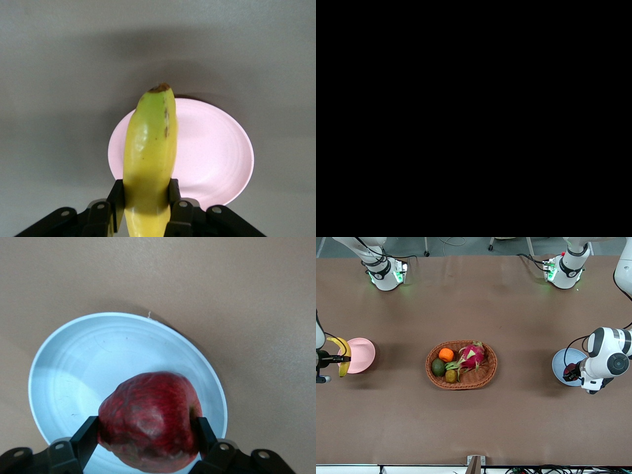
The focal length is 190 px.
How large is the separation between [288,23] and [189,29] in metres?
0.100

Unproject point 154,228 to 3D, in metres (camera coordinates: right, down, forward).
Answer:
(-0.003, 0.080, 0.140)

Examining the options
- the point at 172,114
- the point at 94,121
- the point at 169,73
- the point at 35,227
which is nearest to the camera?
the point at 35,227

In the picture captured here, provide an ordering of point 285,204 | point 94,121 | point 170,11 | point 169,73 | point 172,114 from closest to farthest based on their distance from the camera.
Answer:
point 172,114
point 170,11
point 169,73
point 94,121
point 285,204

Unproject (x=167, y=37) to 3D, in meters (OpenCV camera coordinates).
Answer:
(0.010, -0.093, 0.217)

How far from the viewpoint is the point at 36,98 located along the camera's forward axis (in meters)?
0.276

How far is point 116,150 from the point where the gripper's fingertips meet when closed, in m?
0.121

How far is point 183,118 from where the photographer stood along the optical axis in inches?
9.82

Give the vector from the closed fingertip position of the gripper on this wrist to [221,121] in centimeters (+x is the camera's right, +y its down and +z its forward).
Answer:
(8.8, -5.7, 7.4)

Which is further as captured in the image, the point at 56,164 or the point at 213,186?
the point at 56,164

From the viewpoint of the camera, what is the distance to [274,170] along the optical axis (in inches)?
10.86

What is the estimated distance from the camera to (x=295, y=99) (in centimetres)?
22.8

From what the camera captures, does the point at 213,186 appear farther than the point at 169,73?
Yes

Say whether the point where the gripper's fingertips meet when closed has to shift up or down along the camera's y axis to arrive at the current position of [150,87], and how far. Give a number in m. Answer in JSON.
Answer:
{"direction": "up", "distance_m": 0.100}

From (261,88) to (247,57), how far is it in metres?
0.042

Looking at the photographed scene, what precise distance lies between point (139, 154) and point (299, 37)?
0.680ft

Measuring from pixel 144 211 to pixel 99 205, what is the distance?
0.037 m

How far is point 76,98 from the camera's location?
268mm

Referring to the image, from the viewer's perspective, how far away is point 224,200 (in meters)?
0.281

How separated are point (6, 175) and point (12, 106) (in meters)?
0.161

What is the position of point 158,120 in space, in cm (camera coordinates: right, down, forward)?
(-0.1, 0.1, 12.5)

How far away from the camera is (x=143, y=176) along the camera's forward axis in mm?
132

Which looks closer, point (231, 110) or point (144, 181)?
point (144, 181)

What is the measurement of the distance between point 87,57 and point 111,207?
7.43 inches

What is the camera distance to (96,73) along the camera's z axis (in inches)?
9.72

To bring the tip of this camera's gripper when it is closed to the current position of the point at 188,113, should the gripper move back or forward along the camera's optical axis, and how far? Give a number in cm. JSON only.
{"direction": "forward", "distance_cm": 7.9}

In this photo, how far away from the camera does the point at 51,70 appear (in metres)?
0.253
